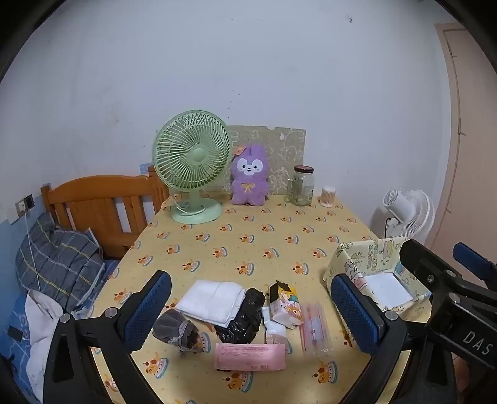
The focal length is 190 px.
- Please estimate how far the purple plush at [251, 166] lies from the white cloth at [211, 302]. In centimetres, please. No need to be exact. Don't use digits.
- fifty-one centimetres
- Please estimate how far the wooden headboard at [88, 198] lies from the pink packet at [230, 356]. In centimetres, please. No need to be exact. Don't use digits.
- ninety-six centimetres
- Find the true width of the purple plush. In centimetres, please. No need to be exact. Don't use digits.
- thirteen centimetres
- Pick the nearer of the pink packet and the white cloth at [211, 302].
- the pink packet
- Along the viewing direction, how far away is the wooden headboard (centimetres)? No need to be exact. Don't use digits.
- seventy centimetres
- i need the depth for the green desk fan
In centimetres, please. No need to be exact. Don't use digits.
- forty-two centimetres
